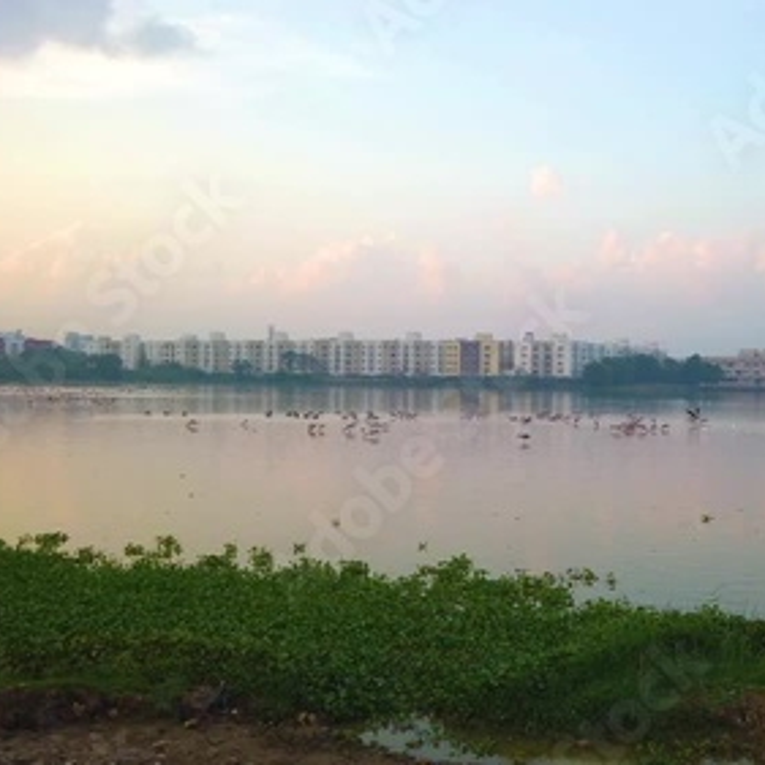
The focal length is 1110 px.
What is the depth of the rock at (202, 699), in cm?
744.9
